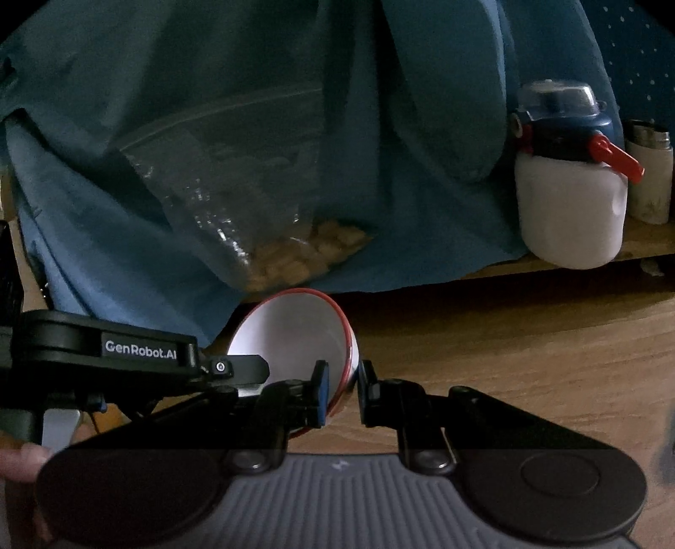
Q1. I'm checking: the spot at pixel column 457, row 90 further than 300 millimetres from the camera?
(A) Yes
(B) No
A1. B

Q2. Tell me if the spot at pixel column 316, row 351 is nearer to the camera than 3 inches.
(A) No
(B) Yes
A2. A

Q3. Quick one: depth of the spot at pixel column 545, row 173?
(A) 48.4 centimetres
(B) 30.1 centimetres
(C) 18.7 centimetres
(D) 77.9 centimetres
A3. C

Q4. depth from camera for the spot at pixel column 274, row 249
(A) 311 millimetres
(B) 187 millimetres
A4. A

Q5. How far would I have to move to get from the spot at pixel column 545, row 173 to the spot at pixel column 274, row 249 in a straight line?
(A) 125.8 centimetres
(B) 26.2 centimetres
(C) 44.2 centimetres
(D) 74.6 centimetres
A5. B

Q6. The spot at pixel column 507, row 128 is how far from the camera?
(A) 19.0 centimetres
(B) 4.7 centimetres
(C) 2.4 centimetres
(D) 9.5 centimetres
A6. A

